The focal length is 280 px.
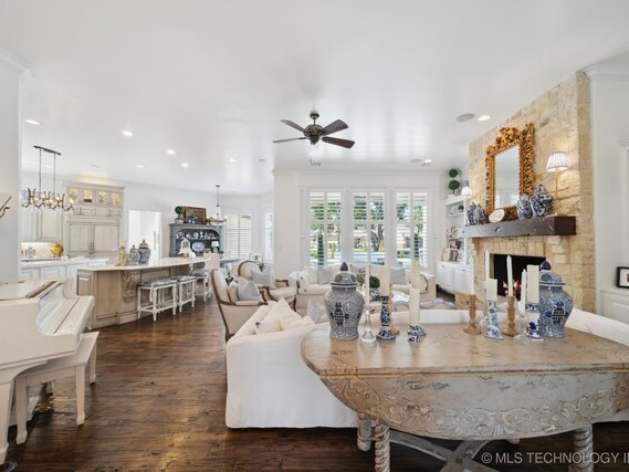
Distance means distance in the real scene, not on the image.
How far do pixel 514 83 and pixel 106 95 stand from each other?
4.46 metres

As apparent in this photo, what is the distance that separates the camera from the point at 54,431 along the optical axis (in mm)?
2012

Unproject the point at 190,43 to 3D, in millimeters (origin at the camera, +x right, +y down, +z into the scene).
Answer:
(-1011, -1588, 2352)

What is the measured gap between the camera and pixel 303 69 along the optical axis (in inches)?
104

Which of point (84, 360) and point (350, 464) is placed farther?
point (84, 360)

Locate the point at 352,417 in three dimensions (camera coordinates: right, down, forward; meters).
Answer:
(0.27, 1.26, 1.93)

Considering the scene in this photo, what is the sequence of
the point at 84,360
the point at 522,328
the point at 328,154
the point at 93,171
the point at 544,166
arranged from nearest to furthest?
the point at 522,328 → the point at 84,360 → the point at 544,166 → the point at 328,154 → the point at 93,171

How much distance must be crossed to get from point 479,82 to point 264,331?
3195 millimetres

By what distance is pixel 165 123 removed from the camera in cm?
394

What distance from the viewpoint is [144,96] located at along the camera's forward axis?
3239mm

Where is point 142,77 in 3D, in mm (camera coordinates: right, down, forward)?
(-1708, -1578, 2870)

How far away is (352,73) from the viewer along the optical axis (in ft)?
8.76

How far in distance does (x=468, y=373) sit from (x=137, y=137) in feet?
17.2

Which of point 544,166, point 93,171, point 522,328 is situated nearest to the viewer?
point 522,328

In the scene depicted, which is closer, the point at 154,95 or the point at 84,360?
the point at 84,360

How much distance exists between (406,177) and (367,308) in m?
5.55

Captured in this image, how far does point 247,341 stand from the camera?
2.00m

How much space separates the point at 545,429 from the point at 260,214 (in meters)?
9.18

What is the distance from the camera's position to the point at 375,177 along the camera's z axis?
6.44 metres

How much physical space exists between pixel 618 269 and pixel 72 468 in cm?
459

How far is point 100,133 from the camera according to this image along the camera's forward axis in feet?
14.3

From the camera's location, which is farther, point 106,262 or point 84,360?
point 106,262

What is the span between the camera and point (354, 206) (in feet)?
21.2
